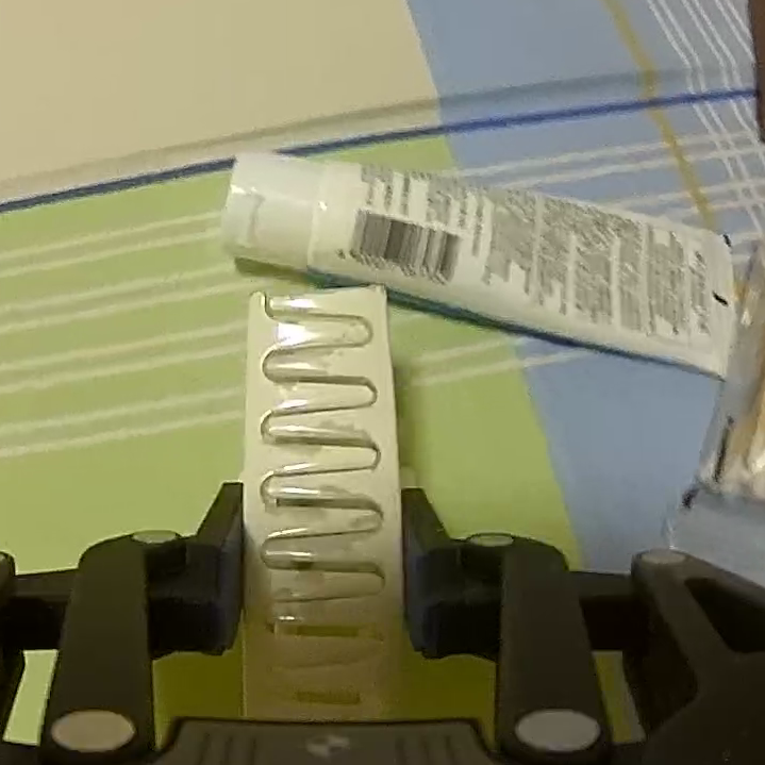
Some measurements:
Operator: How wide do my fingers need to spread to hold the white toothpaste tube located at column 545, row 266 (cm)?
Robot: 3.3cm
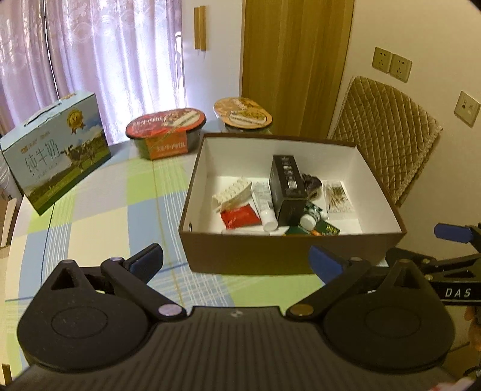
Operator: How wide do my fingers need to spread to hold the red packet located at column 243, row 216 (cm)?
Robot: 3.4cm
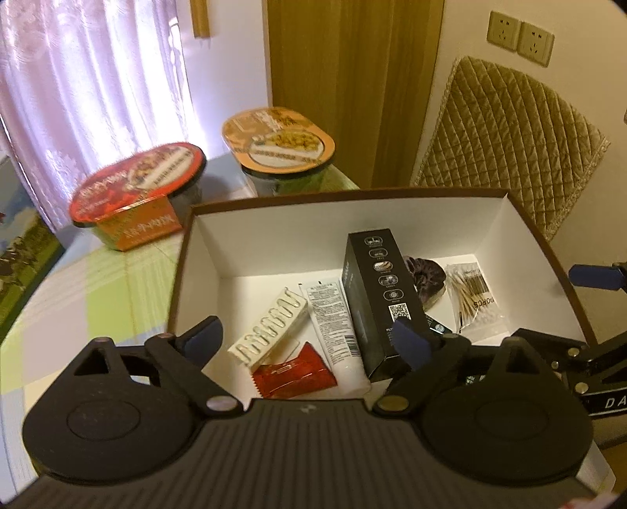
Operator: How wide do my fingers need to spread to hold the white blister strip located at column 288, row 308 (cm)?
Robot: 2.7cm
